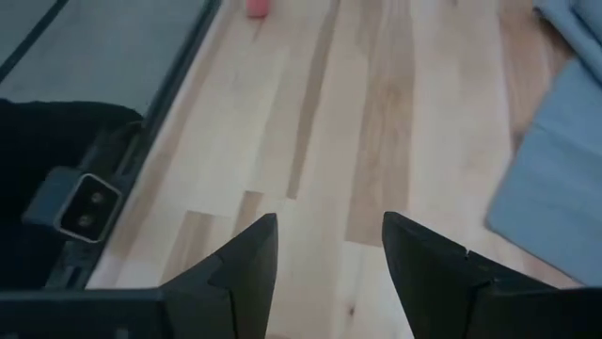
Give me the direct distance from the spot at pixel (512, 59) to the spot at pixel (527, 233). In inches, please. 7.3
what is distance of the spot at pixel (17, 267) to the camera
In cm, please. 23.6
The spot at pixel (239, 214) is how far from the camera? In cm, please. 24.9
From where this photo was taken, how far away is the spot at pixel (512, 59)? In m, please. 0.312
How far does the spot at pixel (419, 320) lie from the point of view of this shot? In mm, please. 80
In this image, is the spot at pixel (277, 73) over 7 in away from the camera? Yes.
